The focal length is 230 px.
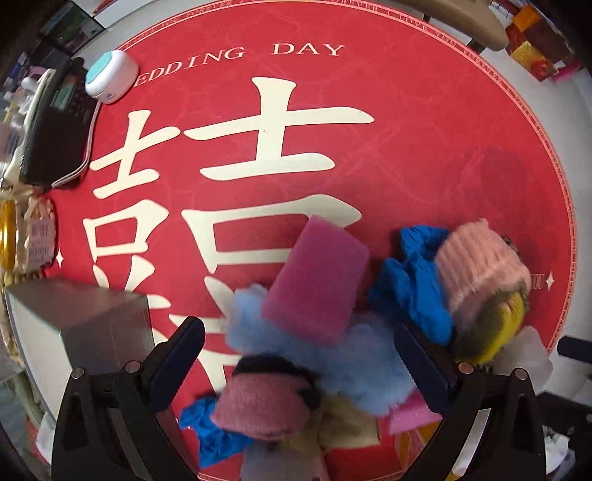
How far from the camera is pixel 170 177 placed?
202 millimetres

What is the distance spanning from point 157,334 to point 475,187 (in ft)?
1.30

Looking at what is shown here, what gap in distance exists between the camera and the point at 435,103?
0.617ft

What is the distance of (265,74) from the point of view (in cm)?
19.2

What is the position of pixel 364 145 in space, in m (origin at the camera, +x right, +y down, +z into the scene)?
(0.063, -0.102, 0.195)

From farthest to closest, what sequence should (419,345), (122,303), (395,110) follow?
(395,110), (122,303), (419,345)

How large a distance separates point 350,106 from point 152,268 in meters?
0.26

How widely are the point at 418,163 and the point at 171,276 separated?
10.83 inches

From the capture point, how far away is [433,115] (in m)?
0.19

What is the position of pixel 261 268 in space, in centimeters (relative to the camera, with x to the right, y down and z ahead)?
(-3.3, 1.5, 20.5)

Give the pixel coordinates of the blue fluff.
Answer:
[370,366]

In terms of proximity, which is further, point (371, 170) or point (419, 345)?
point (371, 170)

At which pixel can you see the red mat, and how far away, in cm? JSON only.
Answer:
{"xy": [407, 130], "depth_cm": 19.2}

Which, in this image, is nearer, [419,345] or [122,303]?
[419,345]

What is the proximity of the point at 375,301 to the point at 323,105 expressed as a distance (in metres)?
0.19

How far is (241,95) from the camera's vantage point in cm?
19.5

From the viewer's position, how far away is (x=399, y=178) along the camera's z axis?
0.20 meters

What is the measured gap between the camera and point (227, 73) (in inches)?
7.59

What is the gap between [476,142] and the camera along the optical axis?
0.620 ft
